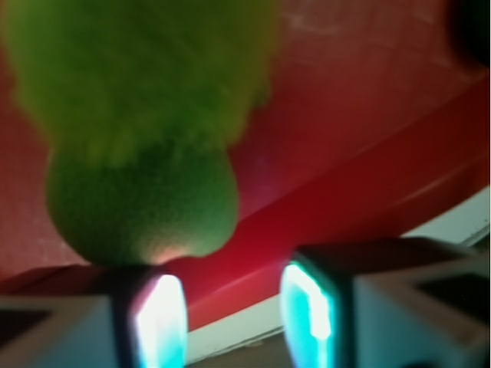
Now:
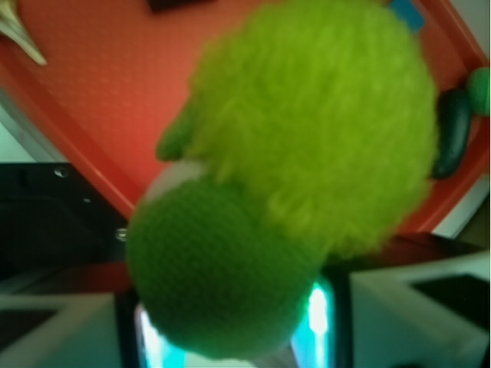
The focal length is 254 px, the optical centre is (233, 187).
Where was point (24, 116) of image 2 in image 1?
out of view
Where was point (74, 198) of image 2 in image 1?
out of view
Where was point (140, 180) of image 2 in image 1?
out of view
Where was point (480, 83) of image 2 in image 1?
out of view
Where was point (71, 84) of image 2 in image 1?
out of view
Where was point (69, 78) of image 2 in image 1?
out of view
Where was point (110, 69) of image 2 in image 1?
out of view
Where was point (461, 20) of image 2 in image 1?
out of view
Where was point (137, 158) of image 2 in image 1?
out of view
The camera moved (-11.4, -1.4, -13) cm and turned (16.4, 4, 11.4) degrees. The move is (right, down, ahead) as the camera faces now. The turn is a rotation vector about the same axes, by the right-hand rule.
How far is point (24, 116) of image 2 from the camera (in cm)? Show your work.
Same point in image 1: out of view, so can't triangulate
Depth ≈ 16.9 cm
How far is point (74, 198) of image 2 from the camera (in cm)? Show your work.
Same point in image 1: out of view, so can't triangulate
Depth ≈ 16.8 cm
